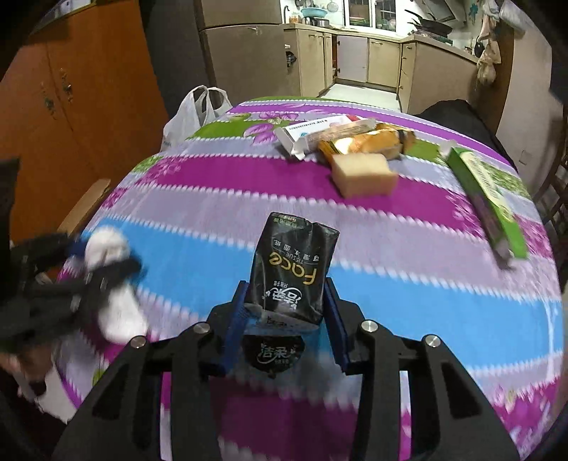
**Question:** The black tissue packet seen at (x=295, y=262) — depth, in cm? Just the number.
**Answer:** 11

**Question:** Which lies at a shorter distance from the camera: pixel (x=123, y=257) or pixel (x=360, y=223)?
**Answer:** pixel (x=123, y=257)

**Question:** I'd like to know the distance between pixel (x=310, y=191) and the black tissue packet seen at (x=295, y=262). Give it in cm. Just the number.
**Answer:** 10

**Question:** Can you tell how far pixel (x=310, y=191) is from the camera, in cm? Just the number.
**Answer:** 19

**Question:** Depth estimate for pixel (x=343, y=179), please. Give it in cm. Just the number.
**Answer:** 17

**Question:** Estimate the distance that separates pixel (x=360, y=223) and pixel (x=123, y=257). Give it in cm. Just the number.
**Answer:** 18

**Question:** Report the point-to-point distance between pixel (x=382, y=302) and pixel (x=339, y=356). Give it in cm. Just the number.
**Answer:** 7

